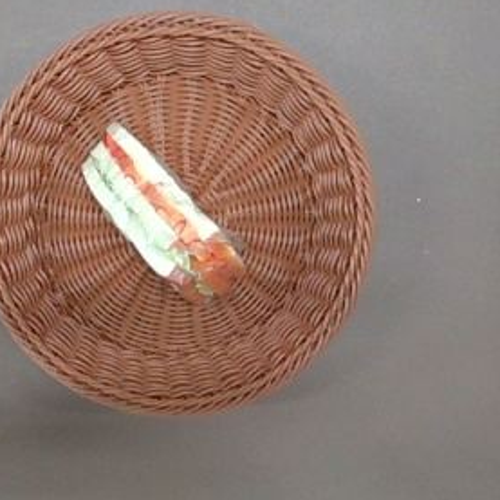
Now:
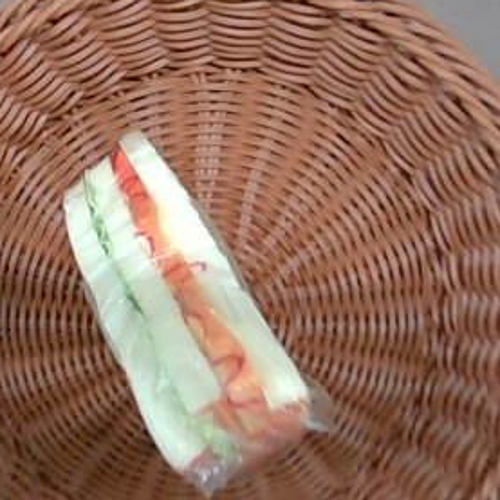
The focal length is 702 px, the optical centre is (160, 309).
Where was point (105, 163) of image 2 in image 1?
[100, 144]
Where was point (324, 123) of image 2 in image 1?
[219, 95]
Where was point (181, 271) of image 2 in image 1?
[150, 189]
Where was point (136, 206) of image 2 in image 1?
[122, 163]
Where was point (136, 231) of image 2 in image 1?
[124, 175]
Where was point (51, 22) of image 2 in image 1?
[57, 75]
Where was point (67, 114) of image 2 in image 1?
[73, 121]
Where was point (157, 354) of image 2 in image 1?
[146, 230]
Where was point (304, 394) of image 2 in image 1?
[217, 230]
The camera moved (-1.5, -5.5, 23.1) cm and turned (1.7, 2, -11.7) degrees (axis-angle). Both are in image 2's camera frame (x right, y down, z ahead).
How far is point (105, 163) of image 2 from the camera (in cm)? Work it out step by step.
Same point in image 1: (100, 144)
Lens distortion: small
Without the rotation = (100, 144) rotated by (-1.7, -2, 11.7) degrees = (108, 154)
Parallax in y = 154 - 163 = -9 px, too small to triangulate
Depth ≈ 29.8 cm
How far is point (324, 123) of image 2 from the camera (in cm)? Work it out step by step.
Same point in image 1: (219, 95)
Lens distortion: small
Without the rotation = (219, 95) rotated by (-1.7, -2, 11.7) degrees = (234, 132)
Parallax in x = 234 - 324 = -90 px
Pixels from centre = 234 - 160 = 74 px
Depth = (focal length * move right - pixels from centre * move ahead) / parallax = (702 * (-1.5) - 74 * 23.1) / (-90) = (-1053 - 1709.4) / (-90) = -2762.4 / (-90) = 30.7 cm
